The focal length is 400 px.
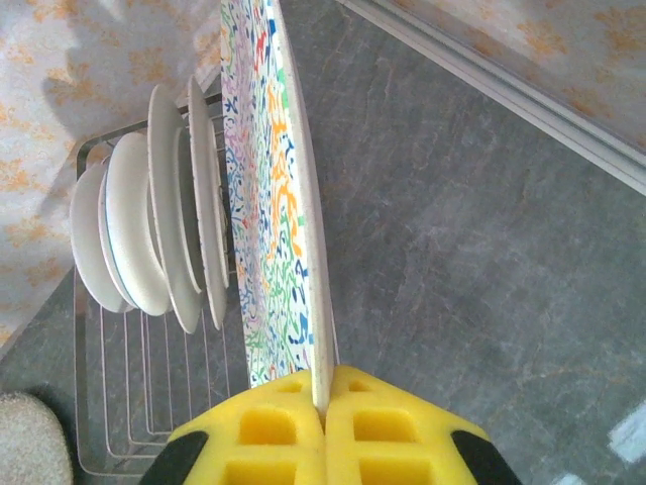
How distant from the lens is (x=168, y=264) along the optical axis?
12.25 inches

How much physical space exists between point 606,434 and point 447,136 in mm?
342

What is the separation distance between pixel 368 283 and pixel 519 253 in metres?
0.167

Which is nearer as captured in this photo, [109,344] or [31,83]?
[31,83]

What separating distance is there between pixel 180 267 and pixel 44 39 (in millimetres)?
302

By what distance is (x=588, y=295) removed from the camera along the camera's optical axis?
39.1 centimetres

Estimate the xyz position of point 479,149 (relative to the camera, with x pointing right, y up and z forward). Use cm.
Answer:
(17.4, 10.2, 44.7)

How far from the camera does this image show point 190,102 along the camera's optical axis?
11.99 inches

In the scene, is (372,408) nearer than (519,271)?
Yes

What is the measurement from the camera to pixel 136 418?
1.819ft

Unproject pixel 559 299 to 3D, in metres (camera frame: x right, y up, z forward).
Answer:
(0.238, -0.062, 0.400)

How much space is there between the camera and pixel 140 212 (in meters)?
0.376

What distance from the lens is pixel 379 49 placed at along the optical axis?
0.508m

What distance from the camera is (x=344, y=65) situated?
52.2cm

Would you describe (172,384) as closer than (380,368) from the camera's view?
No

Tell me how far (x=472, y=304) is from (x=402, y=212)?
130 millimetres

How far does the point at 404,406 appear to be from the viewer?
71 mm
